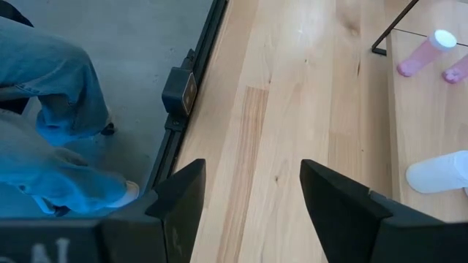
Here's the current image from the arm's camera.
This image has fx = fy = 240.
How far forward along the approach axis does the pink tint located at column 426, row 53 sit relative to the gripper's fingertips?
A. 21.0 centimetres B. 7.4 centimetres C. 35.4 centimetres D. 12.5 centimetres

A. 21.0 centimetres

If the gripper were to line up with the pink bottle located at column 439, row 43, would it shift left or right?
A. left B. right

B. right

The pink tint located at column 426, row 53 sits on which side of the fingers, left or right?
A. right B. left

A. right

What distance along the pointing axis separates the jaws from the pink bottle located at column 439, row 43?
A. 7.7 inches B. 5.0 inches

A. 7.7 inches

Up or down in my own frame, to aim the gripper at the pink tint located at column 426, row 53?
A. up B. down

A. up

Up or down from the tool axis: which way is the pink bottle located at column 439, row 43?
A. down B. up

B. up

